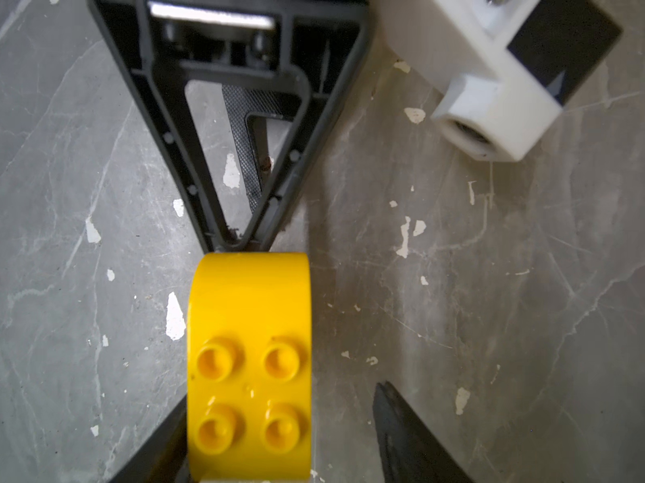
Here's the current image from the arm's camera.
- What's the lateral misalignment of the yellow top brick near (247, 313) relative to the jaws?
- Looks like 10 mm left.
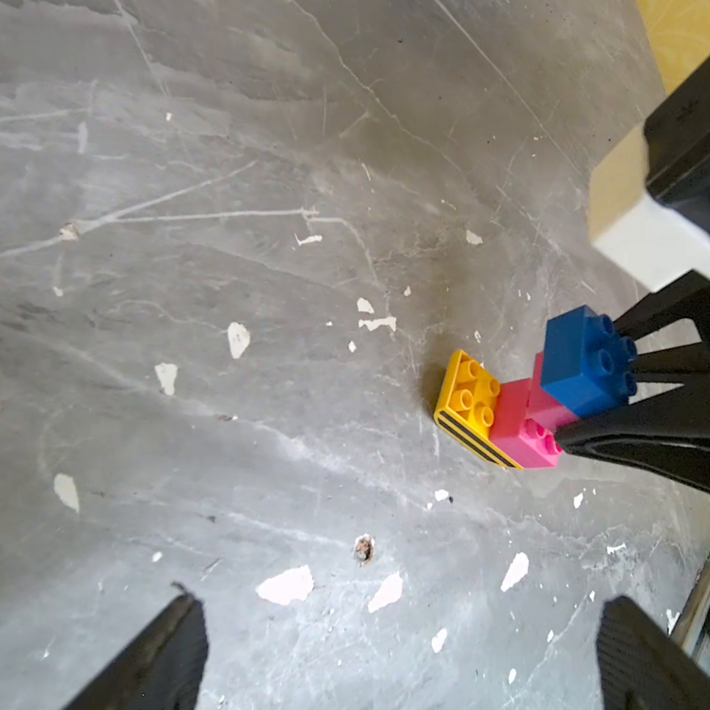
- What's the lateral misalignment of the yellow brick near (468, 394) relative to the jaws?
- Looks like 35 mm right.
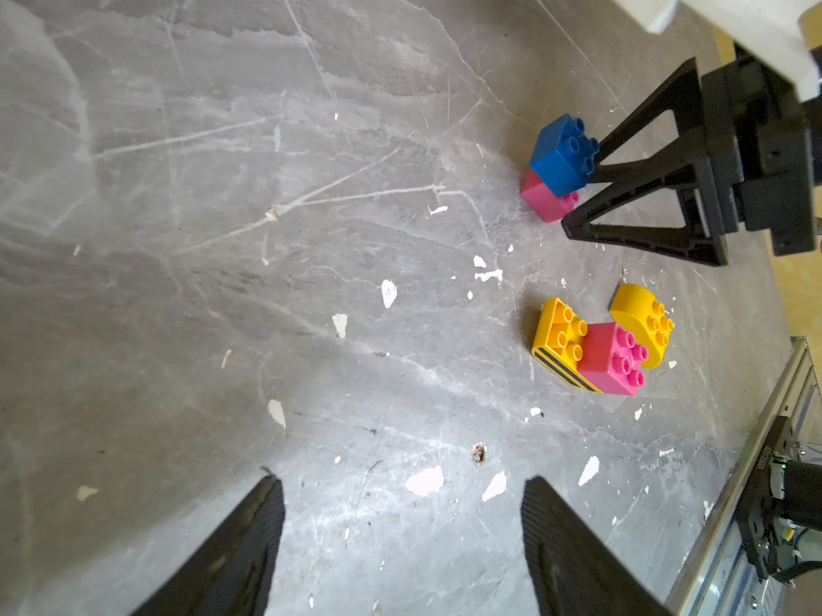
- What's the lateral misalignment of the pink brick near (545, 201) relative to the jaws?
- Looks like 99 mm right.
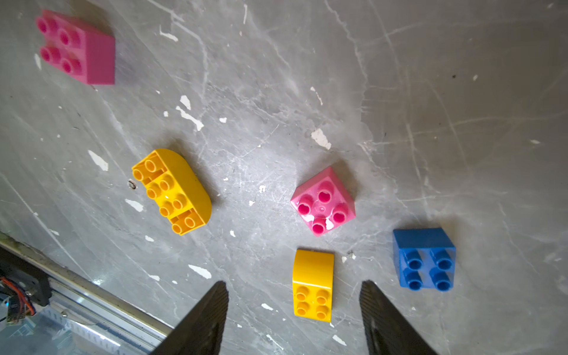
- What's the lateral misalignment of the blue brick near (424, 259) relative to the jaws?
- Looks like 86 mm right.
